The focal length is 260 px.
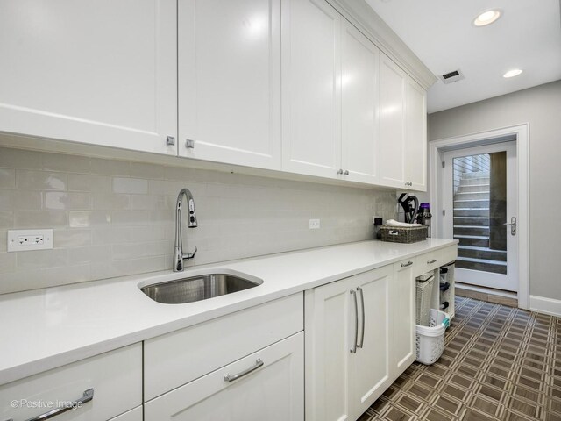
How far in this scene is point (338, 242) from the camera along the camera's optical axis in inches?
89.2

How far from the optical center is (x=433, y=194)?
3.80 m

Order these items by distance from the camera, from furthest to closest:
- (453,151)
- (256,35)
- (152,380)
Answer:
(453,151), (256,35), (152,380)

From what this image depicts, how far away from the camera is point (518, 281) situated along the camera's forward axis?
124 inches

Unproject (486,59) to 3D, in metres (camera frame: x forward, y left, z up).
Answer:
(2.43, -1.96, 1.43)

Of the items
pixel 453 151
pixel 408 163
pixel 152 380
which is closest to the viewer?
pixel 152 380

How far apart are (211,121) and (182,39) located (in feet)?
1.06

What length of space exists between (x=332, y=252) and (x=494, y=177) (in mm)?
3086

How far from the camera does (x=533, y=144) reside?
9.89 feet

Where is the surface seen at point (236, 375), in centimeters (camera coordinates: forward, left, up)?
(84, 14, -54)

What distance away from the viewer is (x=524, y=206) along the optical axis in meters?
3.06

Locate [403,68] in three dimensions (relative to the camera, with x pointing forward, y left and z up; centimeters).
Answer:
(243, -117, 134)

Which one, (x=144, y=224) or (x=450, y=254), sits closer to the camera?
(x=144, y=224)

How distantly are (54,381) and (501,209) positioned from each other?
448 cm

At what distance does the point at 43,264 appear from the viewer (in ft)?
3.27

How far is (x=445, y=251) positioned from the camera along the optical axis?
2.43 m

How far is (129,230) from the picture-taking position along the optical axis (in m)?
1.19

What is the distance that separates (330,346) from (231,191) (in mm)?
980

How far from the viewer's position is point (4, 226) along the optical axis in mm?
932

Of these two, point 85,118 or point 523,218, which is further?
point 523,218

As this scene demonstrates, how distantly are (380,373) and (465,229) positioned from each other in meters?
3.08

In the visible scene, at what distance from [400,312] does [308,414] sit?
37.2 inches
